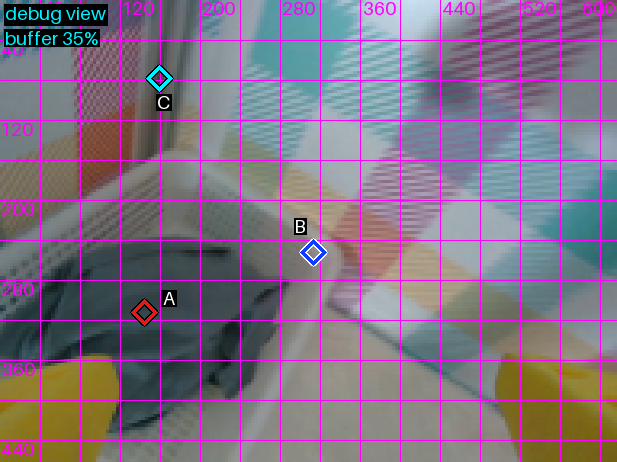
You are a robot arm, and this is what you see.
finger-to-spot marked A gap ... 26.5 cm
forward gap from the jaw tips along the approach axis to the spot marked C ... 37.5 cm
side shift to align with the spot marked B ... right 1.3 cm
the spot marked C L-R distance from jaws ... left 15.6 cm
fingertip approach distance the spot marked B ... 34.3 cm
